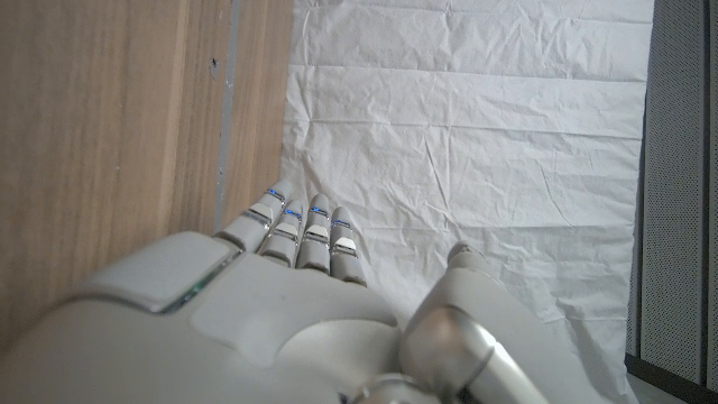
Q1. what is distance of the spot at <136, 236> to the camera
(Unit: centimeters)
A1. The camera is 14.4 centimeters from the spot at <136, 236>.

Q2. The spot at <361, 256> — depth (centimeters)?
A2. Its depth is about 50.4 centimeters.

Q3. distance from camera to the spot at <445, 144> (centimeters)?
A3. 53.4 centimeters, roughly.

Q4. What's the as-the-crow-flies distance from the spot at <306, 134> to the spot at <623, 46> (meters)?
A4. About 0.751 meters, straight-line.

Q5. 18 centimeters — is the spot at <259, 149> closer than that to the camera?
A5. no

